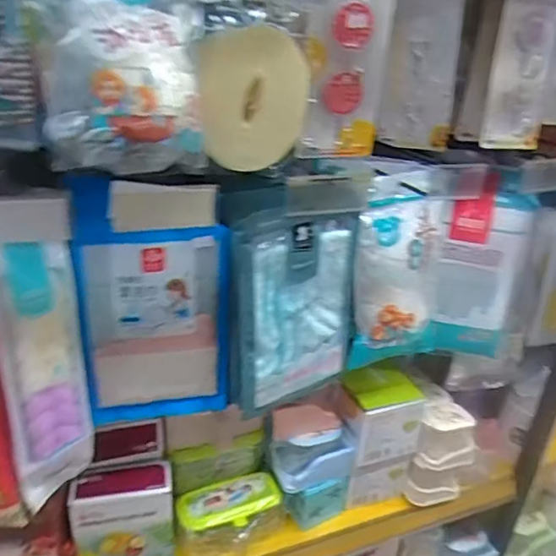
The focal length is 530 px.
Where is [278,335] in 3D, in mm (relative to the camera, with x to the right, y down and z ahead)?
(1, 72, 665)

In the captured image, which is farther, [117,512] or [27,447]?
[117,512]

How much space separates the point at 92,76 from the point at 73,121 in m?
0.04

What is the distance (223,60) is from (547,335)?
805 millimetres

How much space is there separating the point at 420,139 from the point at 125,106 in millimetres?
506

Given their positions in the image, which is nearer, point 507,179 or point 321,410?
point 507,179

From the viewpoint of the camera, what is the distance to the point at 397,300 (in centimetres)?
75.7

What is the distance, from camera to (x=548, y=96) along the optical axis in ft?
2.40

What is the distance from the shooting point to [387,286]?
74.4 centimetres

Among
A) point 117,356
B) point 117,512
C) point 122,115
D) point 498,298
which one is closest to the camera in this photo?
point 122,115

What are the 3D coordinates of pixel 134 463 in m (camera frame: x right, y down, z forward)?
(-0.216, 0.280, 0.801)

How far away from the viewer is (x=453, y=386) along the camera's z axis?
3.465 feet

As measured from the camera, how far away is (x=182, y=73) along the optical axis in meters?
0.44

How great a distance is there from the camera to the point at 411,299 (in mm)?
773

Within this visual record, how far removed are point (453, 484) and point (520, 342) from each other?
295 millimetres

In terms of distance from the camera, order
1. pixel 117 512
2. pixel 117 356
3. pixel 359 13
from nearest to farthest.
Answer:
pixel 359 13 → pixel 117 356 → pixel 117 512

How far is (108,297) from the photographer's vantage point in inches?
23.91

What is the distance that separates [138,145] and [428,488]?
842 millimetres

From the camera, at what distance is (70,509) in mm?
724

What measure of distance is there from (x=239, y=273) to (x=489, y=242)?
42.9cm

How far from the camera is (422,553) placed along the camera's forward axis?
1.11 metres

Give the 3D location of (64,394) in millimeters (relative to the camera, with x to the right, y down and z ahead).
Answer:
(-245, 133, 607)

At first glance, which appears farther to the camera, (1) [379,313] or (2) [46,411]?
(1) [379,313]
